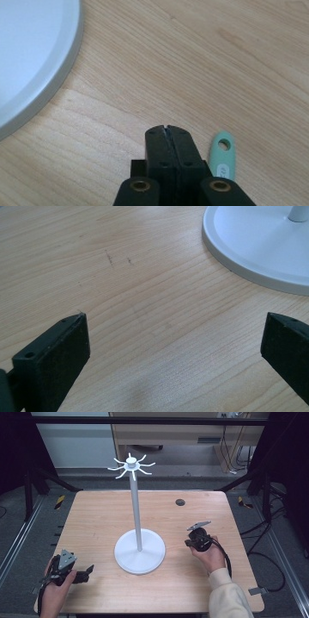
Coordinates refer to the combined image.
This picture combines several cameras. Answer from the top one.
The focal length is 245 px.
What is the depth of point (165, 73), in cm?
16.5
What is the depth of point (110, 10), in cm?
18.2
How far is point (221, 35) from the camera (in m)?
0.17
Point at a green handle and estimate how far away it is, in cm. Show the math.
Location: (223, 156)
Edges: (209, 156), (235, 156)
Apparent size = 235 − 209 = 26 px
True size ≈ 1.5 cm
Distance from the camera = focal length × true size ÷ apparent size = 245 × 1.5 ÷ 26 = 14.1 cm
